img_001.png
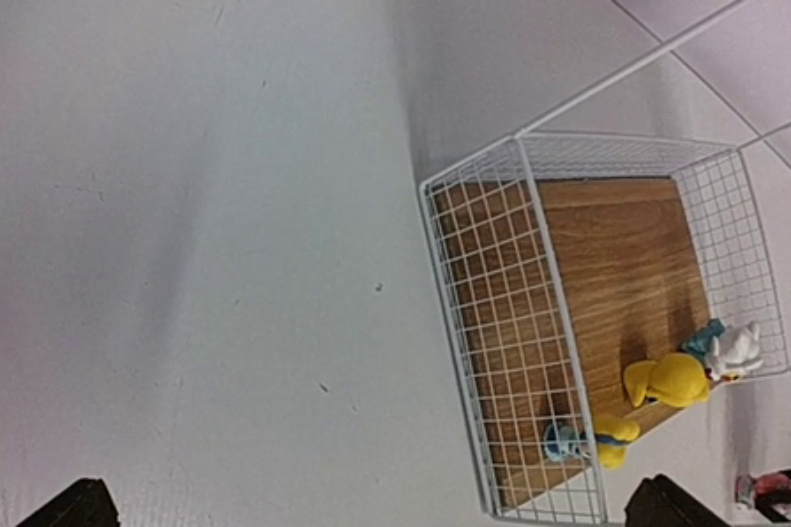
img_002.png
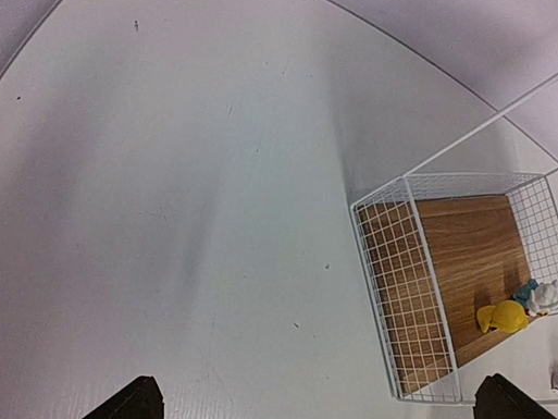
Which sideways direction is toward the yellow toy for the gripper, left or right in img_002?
Right
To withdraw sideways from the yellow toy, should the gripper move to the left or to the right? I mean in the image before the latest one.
Left
